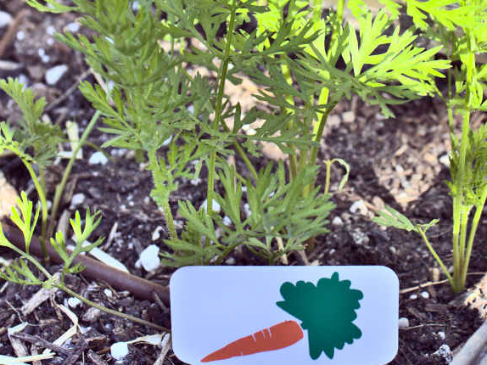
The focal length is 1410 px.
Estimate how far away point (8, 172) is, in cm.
49.6
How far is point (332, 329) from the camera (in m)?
0.41
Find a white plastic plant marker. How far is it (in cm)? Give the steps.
Position in the image: (284, 336)
Opposite edges: (173, 334), (397, 340)
Size in the image = sqrt((397 - 173)^2 + (340 - 334)^2) = 224 px
Real size: about 6.5 cm
Distance from the camera = focal length * real size / size in the image = 1410 * 6.5 / 224 = 40.9 cm
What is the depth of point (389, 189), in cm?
48.9
